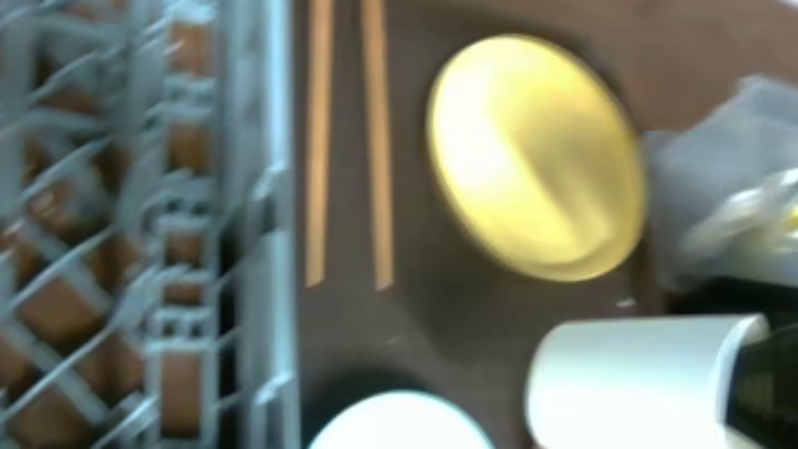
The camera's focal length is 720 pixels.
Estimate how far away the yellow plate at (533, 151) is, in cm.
51.1
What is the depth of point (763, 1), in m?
0.745
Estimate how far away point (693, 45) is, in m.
0.665
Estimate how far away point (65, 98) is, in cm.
36.7
